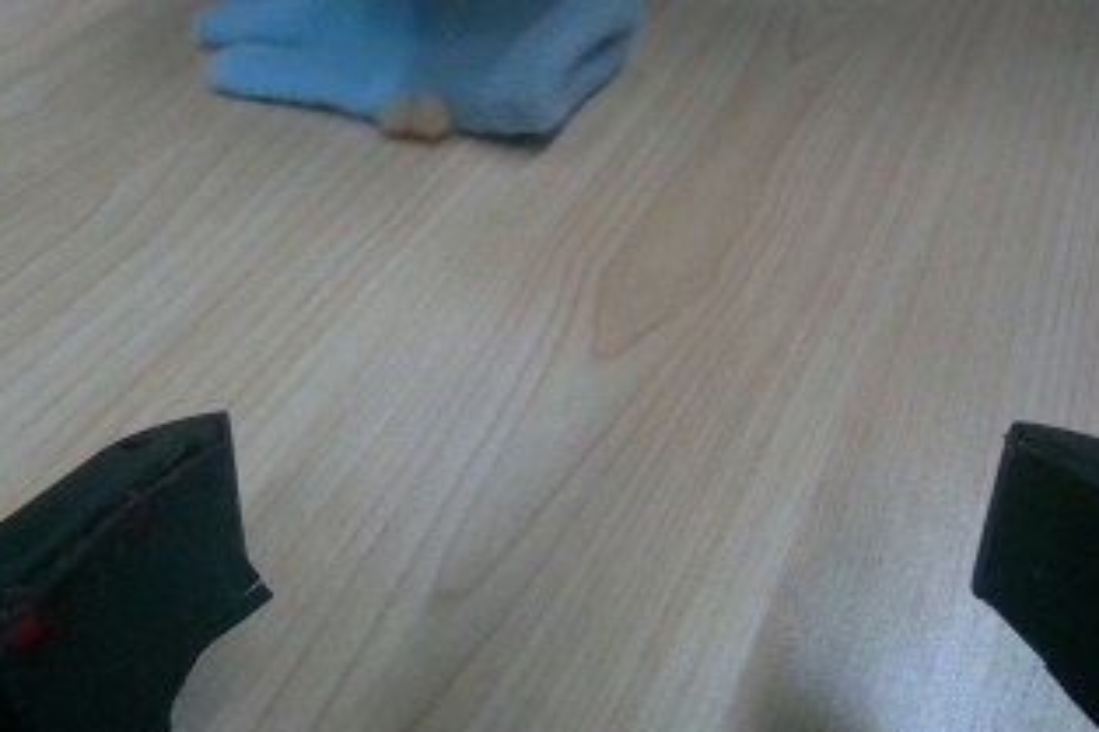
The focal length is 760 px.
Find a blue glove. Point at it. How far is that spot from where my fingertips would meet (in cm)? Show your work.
Where the fingertips would meet: at (603, 471), depth ≈ 11.4 cm
Blue glove: at (428, 64), depth ≈ 19.6 cm
Ahead = object depth − fingertip depth = 19.6 − 11.4 = 8.2 cm
Right of the fingertips ≈ -3.8 cm
Down from the fingertips ≈ -10.0 cm
Straight-line distance = √(ahead² + right² + down²) = √(8.2² + (-3.8)² + (-10.0)²) = 13.5 cm
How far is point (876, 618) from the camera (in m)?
0.121
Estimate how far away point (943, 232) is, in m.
0.175
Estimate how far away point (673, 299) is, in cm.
16.3
